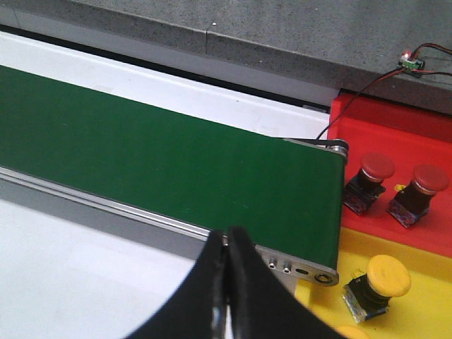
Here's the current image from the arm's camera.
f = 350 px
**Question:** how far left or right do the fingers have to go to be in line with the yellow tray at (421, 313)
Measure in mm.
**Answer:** 198 mm right

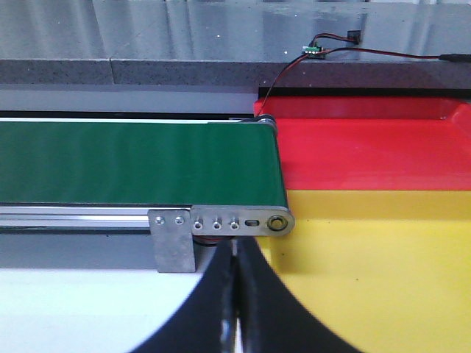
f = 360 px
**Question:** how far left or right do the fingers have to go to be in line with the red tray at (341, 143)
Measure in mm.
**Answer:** 147 mm right

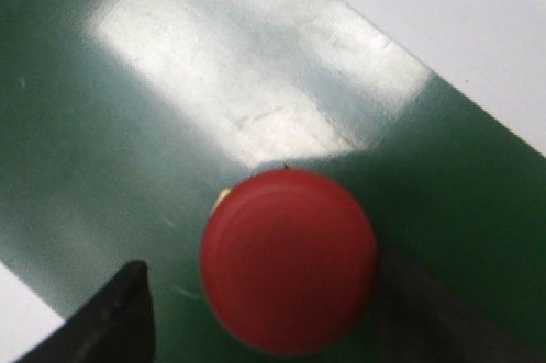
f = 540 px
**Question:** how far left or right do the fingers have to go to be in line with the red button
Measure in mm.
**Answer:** 4 mm right

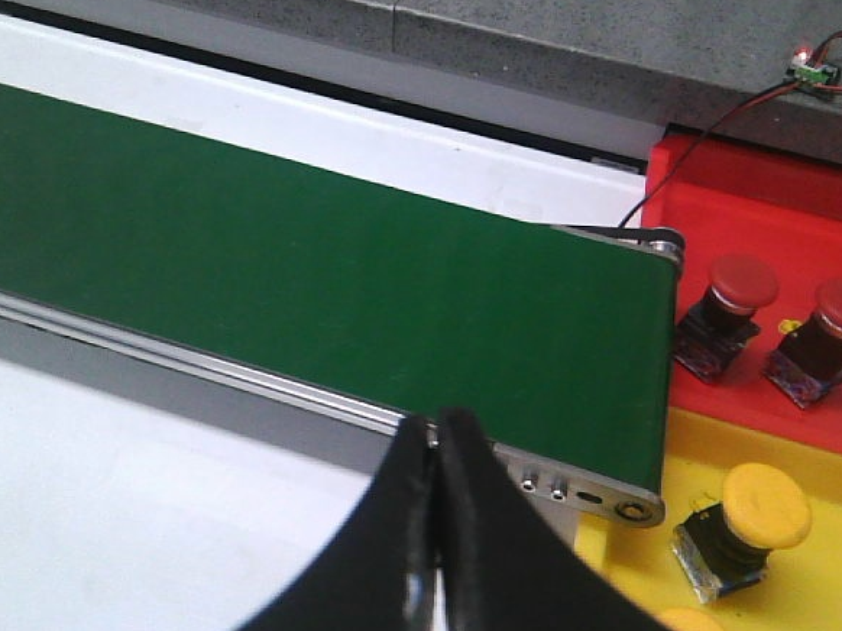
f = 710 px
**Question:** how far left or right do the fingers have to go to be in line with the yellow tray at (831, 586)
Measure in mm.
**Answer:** 196 mm right

